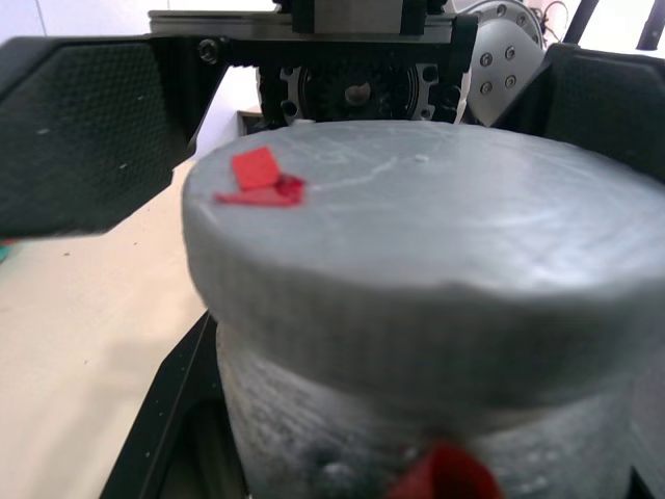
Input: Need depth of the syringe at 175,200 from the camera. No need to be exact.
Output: I don't see the syringe anywhere in the frame.
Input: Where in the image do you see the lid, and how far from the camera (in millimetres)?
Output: 416,251, 51 millimetres
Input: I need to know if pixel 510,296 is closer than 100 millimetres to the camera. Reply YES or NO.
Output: YES
